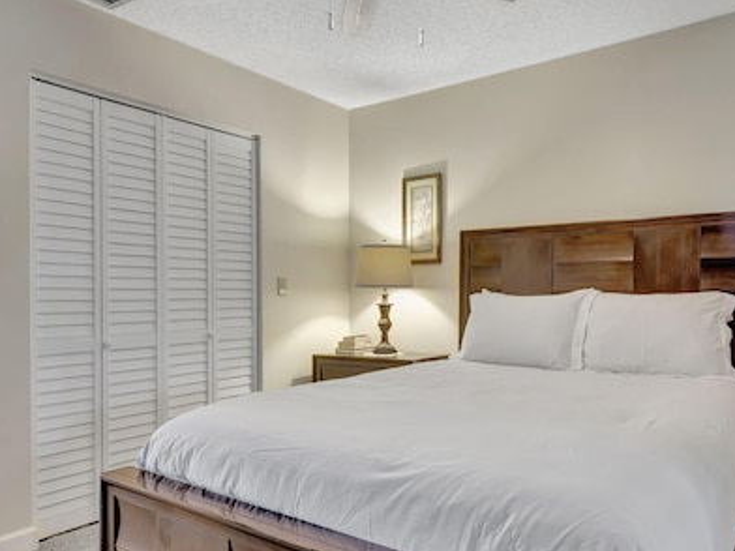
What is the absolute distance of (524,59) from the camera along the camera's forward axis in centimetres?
350

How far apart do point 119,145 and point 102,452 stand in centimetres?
158

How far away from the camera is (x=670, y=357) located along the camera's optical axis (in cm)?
248

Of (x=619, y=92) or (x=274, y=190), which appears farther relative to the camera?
(x=274, y=190)

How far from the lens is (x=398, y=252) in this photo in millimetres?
3886

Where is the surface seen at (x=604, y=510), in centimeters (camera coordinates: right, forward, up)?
(45, 106, -45)

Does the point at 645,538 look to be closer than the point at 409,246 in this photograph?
Yes

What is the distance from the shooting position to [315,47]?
11.3 feet

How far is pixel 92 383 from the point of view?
9.97 ft

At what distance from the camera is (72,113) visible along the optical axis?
3.02m

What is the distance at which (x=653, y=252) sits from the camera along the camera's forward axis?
3.01 metres

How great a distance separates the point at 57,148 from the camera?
2.96 m

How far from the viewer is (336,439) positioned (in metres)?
1.55

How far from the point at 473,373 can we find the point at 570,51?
2003 millimetres

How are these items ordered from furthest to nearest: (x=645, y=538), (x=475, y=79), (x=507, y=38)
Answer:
(x=475, y=79), (x=507, y=38), (x=645, y=538)

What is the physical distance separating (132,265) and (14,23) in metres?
1.18

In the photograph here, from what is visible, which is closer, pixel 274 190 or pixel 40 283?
pixel 40 283

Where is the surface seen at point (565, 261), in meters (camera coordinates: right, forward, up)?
(1.15, 3.33, 0.08)

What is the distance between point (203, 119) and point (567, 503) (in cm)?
311

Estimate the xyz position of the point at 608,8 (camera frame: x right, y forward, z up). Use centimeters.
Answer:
(118, 285, 129)

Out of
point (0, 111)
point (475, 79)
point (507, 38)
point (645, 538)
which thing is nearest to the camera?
point (645, 538)

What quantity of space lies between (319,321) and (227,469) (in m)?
2.61

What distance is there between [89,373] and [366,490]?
2.15 metres
